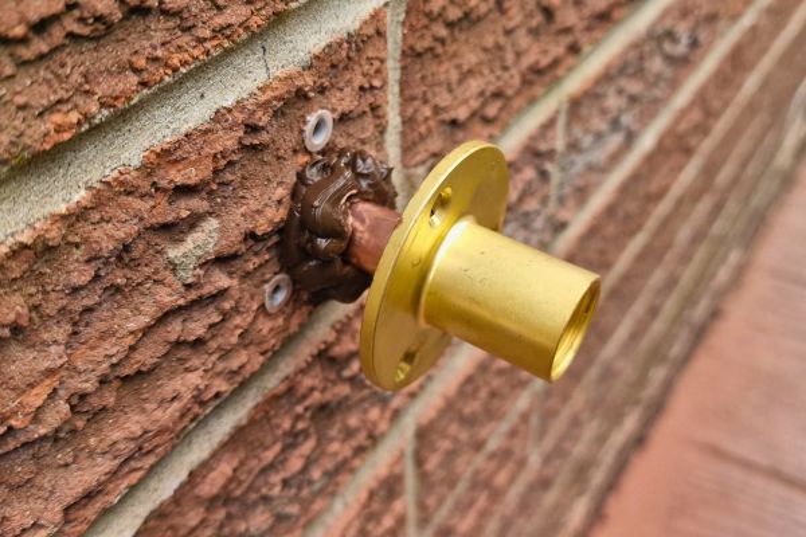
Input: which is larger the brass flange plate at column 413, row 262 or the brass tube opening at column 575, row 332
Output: the brass flange plate
